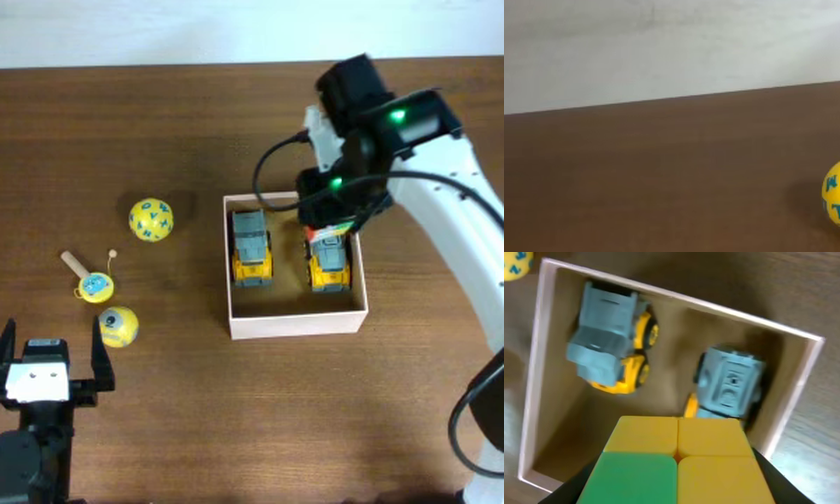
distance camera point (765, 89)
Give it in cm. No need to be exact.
60

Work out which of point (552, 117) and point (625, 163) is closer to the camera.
point (625, 163)

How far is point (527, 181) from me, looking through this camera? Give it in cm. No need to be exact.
50

